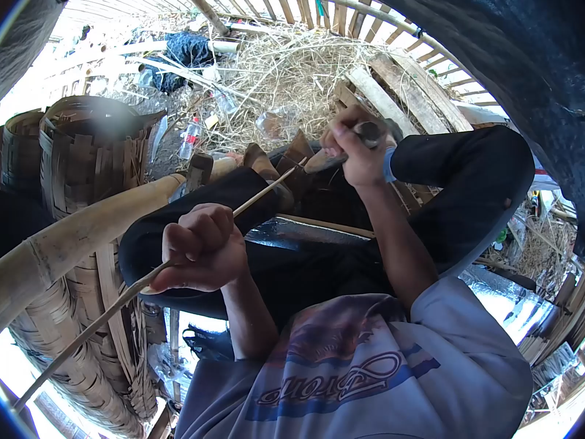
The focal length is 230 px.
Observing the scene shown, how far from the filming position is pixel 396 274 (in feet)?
1.031

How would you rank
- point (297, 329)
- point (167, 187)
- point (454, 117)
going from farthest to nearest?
point (454, 117)
point (167, 187)
point (297, 329)

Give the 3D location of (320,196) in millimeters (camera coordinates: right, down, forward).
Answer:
(100, -81, 783)

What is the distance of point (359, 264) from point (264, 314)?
0.710 feet

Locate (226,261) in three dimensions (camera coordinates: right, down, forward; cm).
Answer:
(-6.1, 3.8, 19.9)

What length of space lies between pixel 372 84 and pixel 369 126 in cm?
58.9

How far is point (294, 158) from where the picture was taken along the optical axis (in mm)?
633

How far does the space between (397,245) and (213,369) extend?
1.080ft

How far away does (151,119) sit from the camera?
0.515 m

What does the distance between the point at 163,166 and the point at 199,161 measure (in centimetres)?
78.7

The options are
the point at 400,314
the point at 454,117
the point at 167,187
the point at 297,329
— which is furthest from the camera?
the point at 454,117

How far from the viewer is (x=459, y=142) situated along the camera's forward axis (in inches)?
11.51

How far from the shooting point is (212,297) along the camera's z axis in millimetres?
269

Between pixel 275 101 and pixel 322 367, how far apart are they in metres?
0.999

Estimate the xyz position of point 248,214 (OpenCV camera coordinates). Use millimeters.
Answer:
(-96, -10, 482)

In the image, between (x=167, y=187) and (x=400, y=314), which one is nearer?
(x=400, y=314)

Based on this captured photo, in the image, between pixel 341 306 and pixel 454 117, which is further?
pixel 454 117

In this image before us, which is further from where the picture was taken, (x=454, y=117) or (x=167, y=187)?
(x=454, y=117)

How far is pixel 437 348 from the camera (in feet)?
0.640

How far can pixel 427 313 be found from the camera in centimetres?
26.3

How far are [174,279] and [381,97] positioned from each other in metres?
0.781

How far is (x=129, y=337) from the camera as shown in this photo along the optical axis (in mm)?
558

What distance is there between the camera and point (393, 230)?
0.950 feet
